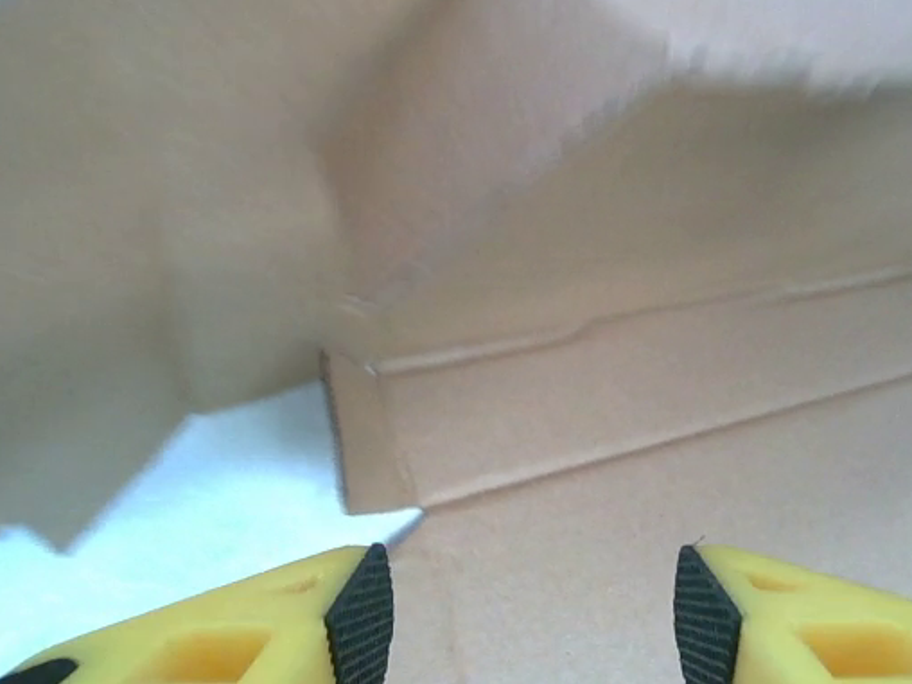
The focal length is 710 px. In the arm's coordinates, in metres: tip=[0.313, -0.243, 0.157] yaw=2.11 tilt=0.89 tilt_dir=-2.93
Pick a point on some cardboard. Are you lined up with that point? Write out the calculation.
Cardboard: at (666, 277)
Spot straight below the gripper: (361, 589)
Gap right in the image ≈ 0.094 m
Gap up in the image ≈ 0.104 m
Image right, in the arm's axes = (cos(yaw), sin(yaw)) = (cos(2.11), sin(2.11)) = (-0.513, 0.858)
Image up, in the arm's axes = (-sin(yaw), cos(yaw)) = (-0.858, -0.513)
Move = gap right × image right + gap up × image up = 0.094 × (-0.513, 0.858) + 0.104 × (-0.858, -0.513) = (-0.137, 0.027) m
Target = tip + move = (0.313, -0.243) + (-0.137, 0.027) = (0.176, -0.216) m
Length of the move = √((-0.137)² + 0.027²) = 0.140 m
Lined up (within 0.02 m)? 0.140 ≥ 0.02, so no
